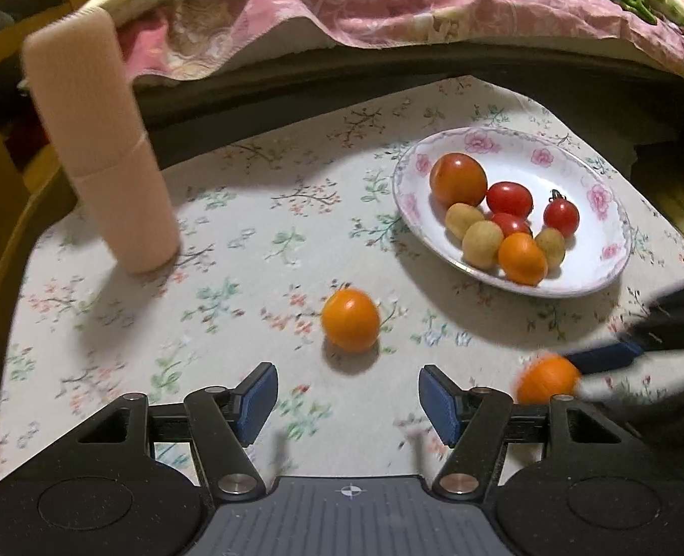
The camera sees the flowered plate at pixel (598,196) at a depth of twenty-five centimetres.
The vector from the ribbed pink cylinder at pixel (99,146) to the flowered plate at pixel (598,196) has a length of thirty-five centimetres.
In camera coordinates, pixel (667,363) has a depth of eighteen centimetres.
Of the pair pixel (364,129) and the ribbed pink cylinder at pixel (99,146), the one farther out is pixel (364,129).
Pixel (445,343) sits twenty-one centimetres from the camera.
